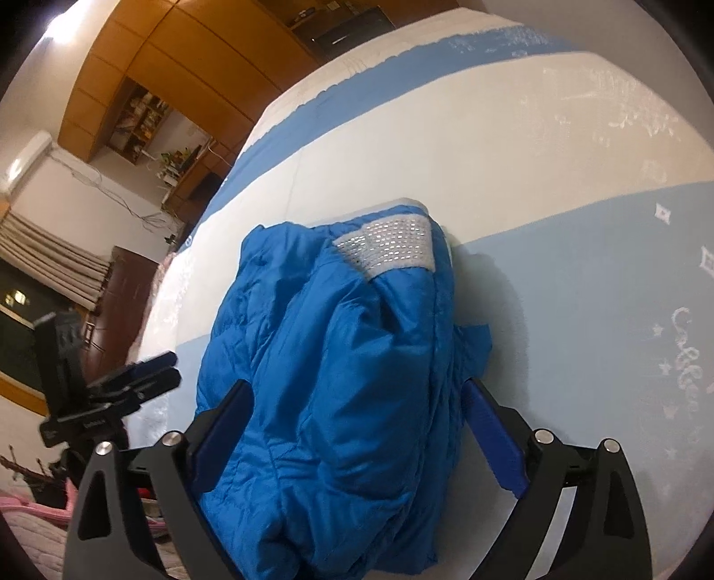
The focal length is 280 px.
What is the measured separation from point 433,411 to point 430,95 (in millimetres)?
400

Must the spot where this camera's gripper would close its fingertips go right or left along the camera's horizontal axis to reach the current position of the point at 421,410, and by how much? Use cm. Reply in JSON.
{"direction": "right", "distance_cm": 2.8}

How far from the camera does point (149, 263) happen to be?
1.988 metres

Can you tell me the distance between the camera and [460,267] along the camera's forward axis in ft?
0.618

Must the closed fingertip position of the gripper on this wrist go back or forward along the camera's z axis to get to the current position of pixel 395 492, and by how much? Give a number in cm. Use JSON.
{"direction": "back", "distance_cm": 2.9}

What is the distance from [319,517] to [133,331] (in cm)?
252.5

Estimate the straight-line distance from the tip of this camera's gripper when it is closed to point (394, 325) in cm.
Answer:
3.1

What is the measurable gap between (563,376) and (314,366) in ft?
0.469

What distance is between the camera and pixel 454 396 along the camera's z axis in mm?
135

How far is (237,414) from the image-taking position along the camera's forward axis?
3.58 inches

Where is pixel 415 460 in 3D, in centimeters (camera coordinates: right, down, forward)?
(2.7, 7.2, 10.8)

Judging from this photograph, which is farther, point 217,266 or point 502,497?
point 217,266

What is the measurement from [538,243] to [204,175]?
2.736 m

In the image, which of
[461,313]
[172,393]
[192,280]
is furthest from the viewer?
[192,280]

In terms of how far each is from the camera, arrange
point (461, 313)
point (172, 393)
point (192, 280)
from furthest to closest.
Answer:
point (192, 280) > point (172, 393) > point (461, 313)

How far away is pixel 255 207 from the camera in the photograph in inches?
17.35

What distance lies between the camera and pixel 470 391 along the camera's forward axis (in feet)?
0.325

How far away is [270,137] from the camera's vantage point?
0.611m

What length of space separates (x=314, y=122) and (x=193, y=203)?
8.240ft

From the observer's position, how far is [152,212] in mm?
2156

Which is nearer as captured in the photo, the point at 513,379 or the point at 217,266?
the point at 513,379

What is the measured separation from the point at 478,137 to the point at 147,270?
2696 mm

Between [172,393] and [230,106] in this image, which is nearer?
[172,393]

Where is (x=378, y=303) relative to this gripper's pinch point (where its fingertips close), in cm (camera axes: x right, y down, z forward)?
(0.9, -3.6, 0.8)

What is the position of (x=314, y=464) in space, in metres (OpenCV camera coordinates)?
(-0.021, 0.079, 0.116)

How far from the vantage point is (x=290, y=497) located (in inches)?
4.10

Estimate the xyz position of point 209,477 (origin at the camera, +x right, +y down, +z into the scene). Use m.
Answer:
(-0.045, 0.053, 0.062)
